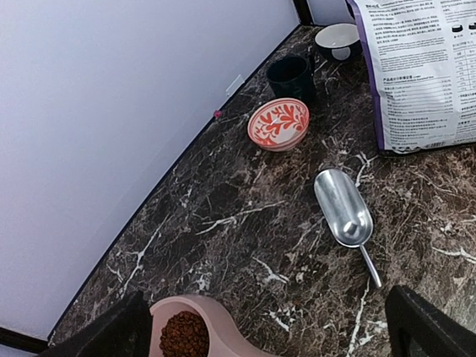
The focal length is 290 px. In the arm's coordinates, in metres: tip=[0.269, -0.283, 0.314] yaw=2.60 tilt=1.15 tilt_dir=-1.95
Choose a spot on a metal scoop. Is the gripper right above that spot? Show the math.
Metal scoop: pixel (346, 211)
Where the gripper would land: (347, 342)
Offset right in the image ≈ 0.023 m
Offset up in the image ≈ 0.168 m
Image right, in the arm's axes = (cos(yaw), sin(yaw)) = (cos(2.60), sin(2.60)) = (-0.857, 0.516)
Image up, in the arm's axes = (-sin(yaw), cos(yaw)) = (-0.516, -0.857)
Move = offset right · image right + offset up · image up = 0.023 · (-0.857, 0.516) + 0.168 · (-0.516, -0.857) = (-0.106, -0.132) m
Goal = tip + move = (0.269, -0.283) + (-0.106, -0.132) = (0.163, -0.415) m
Length of the move = √((-0.106)² + (-0.132)²) = 0.169 m
Lined up (within 0.02 m)? 0.169 ≥ 0.02, so no
